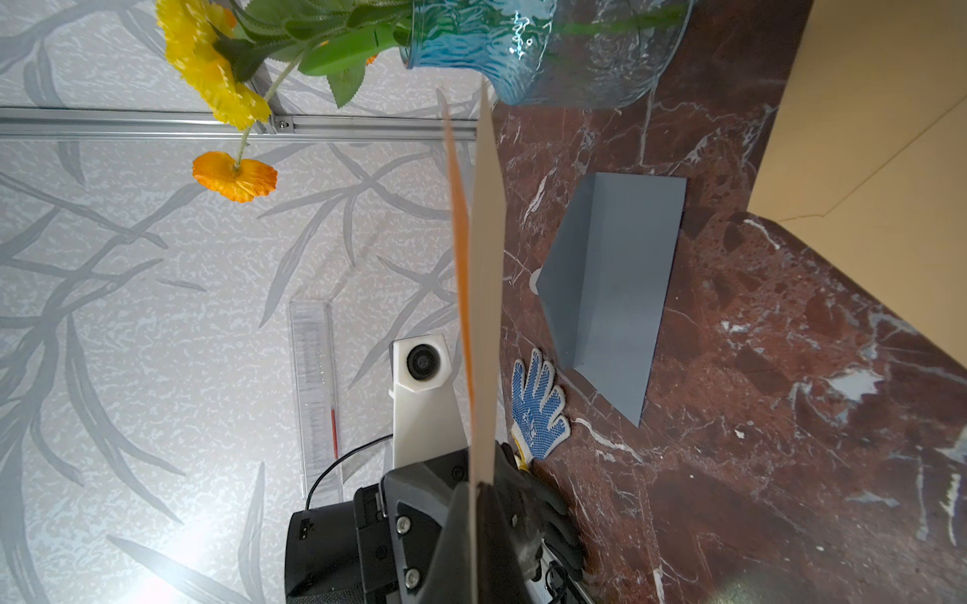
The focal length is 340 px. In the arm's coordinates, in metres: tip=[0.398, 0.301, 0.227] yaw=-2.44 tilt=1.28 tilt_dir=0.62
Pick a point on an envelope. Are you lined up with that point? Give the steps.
Envelope: pixel (861, 183)
Spot straight below the gripper: (942, 372)
Gap right in the picture ≈ -0.051 m
Gap up in the picture ≈ 0.072 m
Picture right, in the arm's axes = (cos(yaw), sin(yaw)) = (cos(-2.44), sin(-2.44)) = (-0.764, -0.645)
Picture up, in the arm's axes = (-sin(yaw), cos(yaw)) = (0.645, -0.764)
Move = gap right · picture right + gap up · picture up = -0.051 · (-0.764, -0.645) + 0.072 · (0.645, -0.764) = (0.085, -0.022) m
Target = tip + move = (0.398, 0.301) + (0.085, -0.022) = (0.483, 0.279) m
Length of the move = √(0.085² + (-0.022)²) = 0.088 m
Lined up (within 0.02 m)? 0.088 ≥ 0.02, so no
